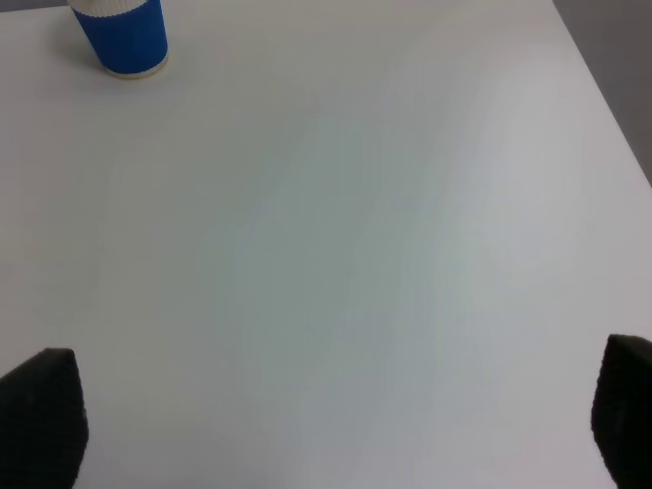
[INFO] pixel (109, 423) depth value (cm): 33
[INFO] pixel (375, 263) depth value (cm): 39
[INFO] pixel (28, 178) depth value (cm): 45
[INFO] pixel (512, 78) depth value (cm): 49
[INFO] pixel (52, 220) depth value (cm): 42
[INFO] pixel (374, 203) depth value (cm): 42
